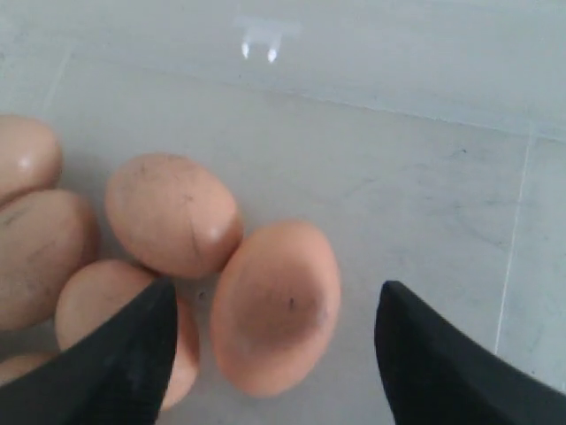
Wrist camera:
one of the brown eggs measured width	41 mm
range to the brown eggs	132 mm
